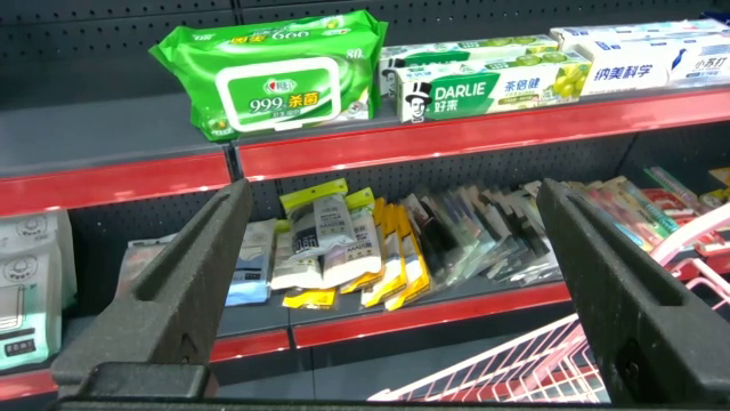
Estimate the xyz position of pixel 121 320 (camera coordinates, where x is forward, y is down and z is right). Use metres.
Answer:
(0.076, 0.023, -0.050)

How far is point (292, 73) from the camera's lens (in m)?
0.38

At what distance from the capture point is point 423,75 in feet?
1.36

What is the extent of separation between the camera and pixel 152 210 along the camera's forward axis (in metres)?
0.84

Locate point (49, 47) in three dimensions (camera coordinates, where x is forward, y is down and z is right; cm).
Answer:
(56.6, -24.0, -47.8)

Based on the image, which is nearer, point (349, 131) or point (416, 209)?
point (349, 131)

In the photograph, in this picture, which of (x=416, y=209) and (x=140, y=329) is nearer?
(x=140, y=329)

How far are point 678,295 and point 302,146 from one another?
1.292ft

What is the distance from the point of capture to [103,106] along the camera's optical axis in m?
0.48

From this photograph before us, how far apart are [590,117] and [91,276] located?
97.3cm

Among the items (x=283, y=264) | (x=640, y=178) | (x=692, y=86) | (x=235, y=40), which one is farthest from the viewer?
(x=640, y=178)

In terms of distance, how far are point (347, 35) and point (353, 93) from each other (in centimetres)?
6.1

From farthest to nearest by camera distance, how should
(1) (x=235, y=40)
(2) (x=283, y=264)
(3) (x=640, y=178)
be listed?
(3) (x=640, y=178), (2) (x=283, y=264), (1) (x=235, y=40)

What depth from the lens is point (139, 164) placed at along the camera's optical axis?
40.8cm

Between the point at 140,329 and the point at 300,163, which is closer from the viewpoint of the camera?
the point at 140,329

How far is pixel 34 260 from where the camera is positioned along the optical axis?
691 millimetres

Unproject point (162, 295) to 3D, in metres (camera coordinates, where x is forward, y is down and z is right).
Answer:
(0.084, 0.020, -0.045)

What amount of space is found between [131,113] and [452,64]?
40.0 centimetres

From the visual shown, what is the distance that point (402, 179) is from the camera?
884mm

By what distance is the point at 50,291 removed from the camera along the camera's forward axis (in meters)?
0.68

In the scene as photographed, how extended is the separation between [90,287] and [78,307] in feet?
0.15

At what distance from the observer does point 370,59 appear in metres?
0.38

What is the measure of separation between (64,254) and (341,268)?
21.89 inches
